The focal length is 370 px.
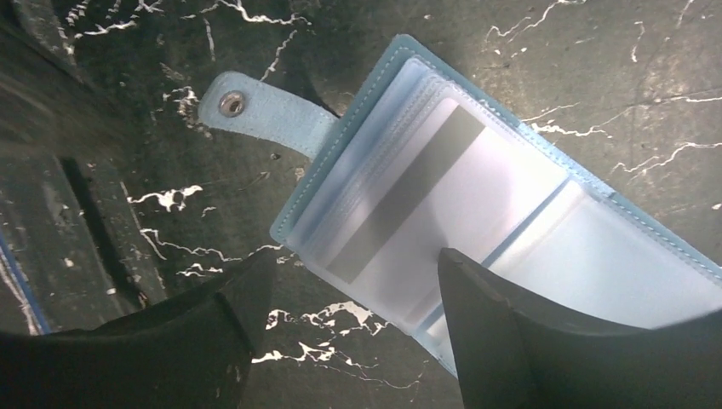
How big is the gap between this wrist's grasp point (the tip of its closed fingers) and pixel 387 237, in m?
0.015

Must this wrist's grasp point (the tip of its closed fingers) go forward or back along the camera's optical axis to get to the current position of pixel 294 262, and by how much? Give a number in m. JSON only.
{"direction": "forward", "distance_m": 0.033}

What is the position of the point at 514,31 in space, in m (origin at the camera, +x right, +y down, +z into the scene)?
(0.056, -0.065, 0.134)

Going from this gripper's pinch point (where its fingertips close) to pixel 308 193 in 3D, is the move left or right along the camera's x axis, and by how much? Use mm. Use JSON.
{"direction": "left", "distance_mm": 21}

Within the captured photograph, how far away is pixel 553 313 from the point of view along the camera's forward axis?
7.7 cm

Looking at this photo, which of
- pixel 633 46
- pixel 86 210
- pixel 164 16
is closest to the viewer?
pixel 633 46

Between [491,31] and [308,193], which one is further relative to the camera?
[308,193]

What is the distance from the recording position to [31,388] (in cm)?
4.2

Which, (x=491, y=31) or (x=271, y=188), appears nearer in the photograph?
(x=491, y=31)

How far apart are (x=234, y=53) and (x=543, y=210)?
14.2cm

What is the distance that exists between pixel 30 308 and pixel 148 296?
0.086 m

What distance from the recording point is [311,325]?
0.192 meters

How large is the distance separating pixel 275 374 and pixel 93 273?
4.82 inches

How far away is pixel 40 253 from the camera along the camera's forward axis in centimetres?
21.7

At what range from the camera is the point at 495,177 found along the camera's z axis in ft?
0.454

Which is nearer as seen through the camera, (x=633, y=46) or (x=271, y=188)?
(x=633, y=46)

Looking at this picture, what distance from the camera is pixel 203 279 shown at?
19.7 cm

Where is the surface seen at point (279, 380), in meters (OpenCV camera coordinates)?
(-0.046, 0.097, 0.207)

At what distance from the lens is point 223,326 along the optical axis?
0.291ft

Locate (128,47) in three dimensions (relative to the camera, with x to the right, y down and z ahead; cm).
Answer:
(-10.5, -7.3, 16.5)

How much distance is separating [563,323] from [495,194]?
0.079 metres

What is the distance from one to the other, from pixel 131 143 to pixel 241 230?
0.069m

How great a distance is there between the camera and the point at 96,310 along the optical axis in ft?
0.732

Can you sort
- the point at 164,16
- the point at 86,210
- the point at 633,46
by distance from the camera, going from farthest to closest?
1. the point at 86,210
2. the point at 164,16
3. the point at 633,46

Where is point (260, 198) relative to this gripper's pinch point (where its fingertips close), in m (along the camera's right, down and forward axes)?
(-0.046, -0.023, 0.026)

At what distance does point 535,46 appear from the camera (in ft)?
0.441

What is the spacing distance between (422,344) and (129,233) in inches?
6.50
